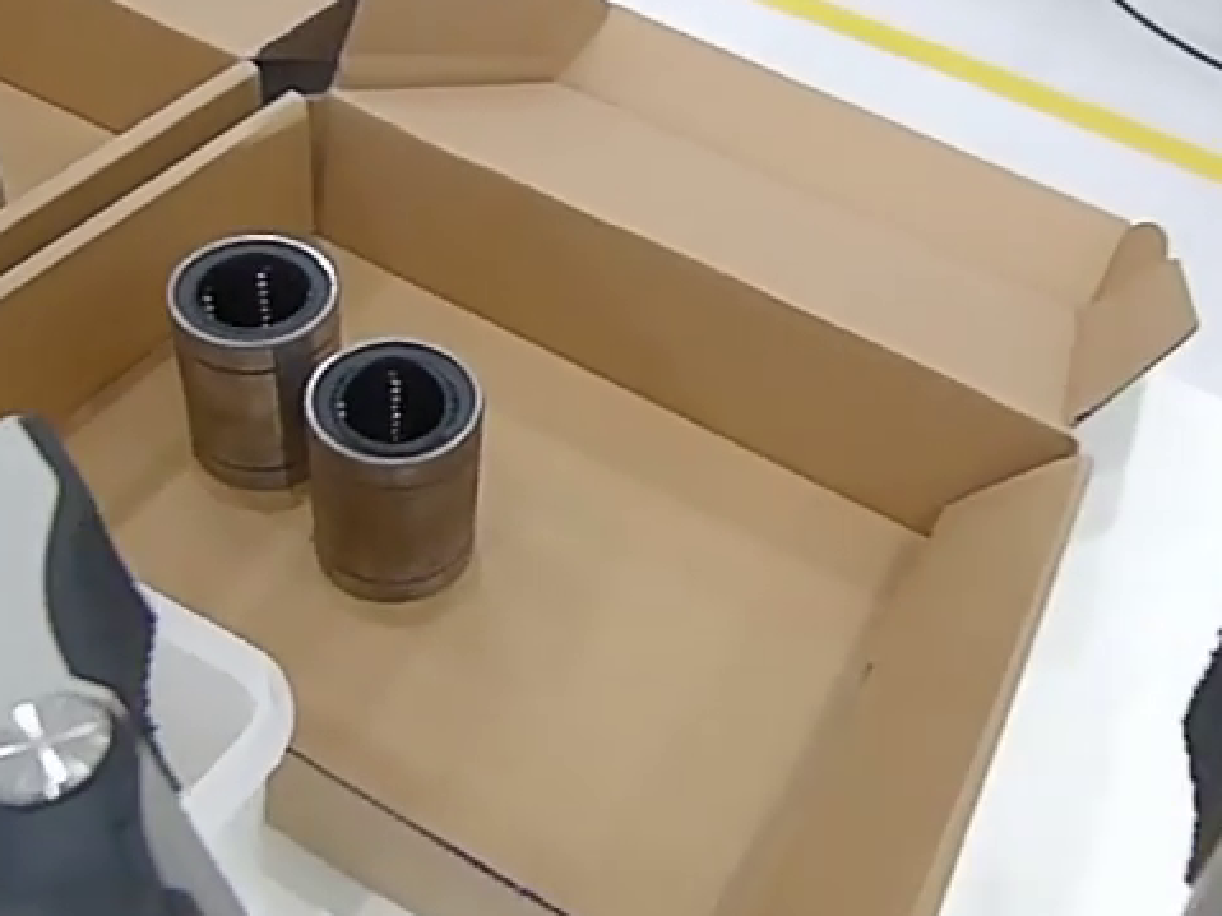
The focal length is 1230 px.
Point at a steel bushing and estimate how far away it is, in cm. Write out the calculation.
Position in the image: (253, 307)
Edges: (253, 236), (253, 488)
Size in pixels = 488 - 236 = 252 px
Physical size ~ 8.5 cm
Depth = focal length * physical size / size in pixels = 1230 * 8.5 / 252 = 41.5 cm
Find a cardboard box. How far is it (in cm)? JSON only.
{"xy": [787, 363], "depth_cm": 45.7}
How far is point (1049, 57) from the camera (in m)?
2.167
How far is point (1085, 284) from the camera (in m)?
0.627
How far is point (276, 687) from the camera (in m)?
0.272
